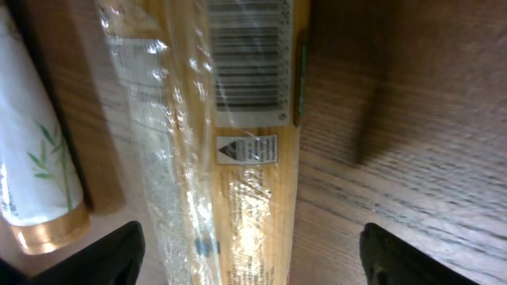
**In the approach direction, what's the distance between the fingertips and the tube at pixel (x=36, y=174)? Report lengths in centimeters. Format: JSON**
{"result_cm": 7.2}

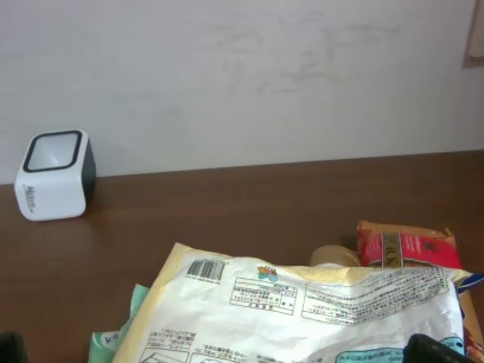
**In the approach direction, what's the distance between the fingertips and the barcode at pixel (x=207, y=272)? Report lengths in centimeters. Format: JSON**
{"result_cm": 15.4}

